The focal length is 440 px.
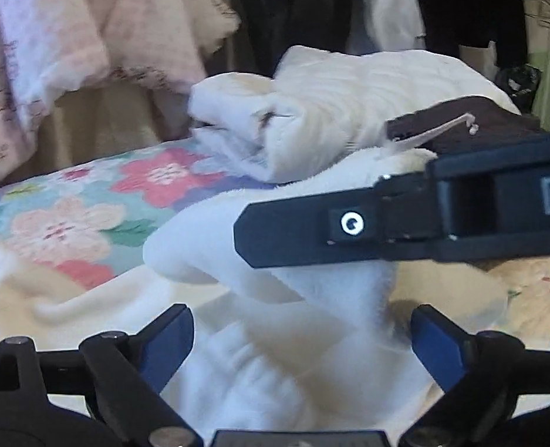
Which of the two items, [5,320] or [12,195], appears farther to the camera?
[12,195]

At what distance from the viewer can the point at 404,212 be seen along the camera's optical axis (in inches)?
3.23

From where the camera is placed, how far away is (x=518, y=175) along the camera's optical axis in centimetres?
6.0

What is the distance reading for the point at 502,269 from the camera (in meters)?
0.38

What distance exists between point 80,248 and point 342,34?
2.973 feet

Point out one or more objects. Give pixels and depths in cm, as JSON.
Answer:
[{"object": "folded white jacket", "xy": [351, 105], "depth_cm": 54.3}]

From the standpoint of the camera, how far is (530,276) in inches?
14.32

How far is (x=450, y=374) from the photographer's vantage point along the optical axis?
0.313 ft

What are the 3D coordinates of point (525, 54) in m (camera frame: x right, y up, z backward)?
(0.954, 0.650, -1.392)

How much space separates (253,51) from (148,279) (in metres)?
0.82

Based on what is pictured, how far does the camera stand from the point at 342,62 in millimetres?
745

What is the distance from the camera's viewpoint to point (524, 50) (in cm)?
138.3

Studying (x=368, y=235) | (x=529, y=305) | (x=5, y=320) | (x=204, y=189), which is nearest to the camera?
(x=368, y=235)

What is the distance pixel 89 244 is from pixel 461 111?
18.03 inches

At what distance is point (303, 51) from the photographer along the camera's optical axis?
80.3 centimetres

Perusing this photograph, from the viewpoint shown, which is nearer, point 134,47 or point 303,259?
point 303,259

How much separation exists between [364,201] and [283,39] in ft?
3.25

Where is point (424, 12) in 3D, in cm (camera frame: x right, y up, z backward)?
(45.9, 65.7, -119.0)
